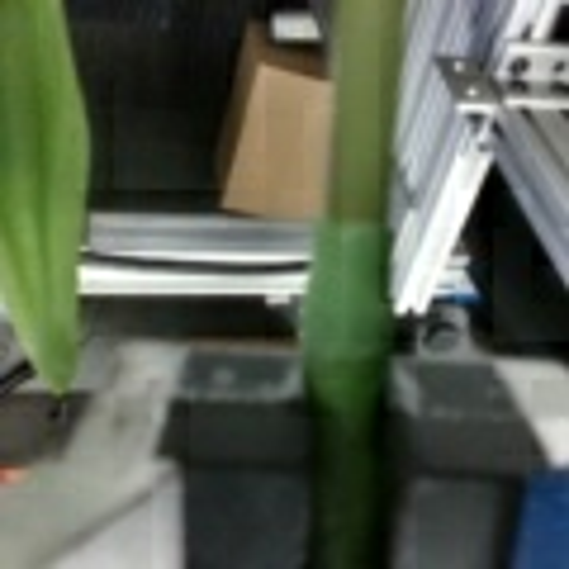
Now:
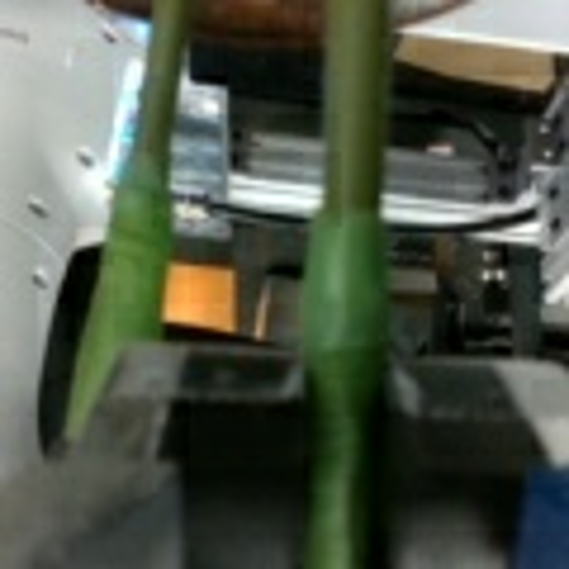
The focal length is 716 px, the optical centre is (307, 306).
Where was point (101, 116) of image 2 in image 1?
out of view
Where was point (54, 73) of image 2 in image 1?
out of view
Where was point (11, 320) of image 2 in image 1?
out of view
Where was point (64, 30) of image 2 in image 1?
out of view
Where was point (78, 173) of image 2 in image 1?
out of view
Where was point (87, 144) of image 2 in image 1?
out of view
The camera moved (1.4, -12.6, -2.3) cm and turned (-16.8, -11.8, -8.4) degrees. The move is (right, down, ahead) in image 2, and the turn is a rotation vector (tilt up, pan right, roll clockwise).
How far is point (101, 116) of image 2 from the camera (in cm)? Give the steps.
Same point in image 1: out of view, so can't triangulate
Estimated depth ~ 41.3 cm
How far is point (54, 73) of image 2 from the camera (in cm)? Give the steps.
Same point in image 1: out of view, so can't triangulate
Estimated depth ~ 39.4 cm
